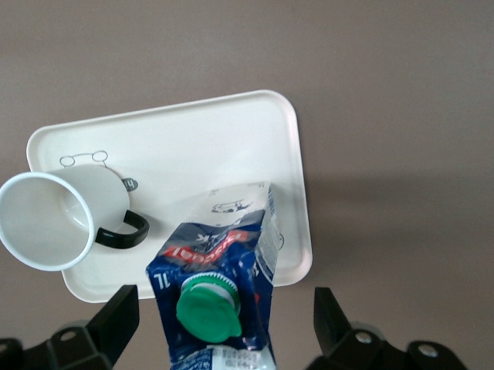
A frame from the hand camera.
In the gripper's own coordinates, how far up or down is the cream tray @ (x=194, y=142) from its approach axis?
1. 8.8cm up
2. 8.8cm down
1
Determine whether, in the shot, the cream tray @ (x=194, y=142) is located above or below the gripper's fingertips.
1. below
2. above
2
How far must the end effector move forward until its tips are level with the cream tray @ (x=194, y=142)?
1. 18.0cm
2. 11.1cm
1
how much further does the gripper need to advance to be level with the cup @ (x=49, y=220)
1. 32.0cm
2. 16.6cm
2
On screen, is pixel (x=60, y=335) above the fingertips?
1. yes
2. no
2
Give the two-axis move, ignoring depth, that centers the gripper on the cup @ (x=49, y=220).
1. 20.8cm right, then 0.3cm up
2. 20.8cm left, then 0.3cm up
2
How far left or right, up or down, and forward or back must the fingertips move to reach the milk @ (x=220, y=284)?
0.4cm left, then 1.2cm up, then 1.3cm back
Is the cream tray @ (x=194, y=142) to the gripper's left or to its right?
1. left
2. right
1
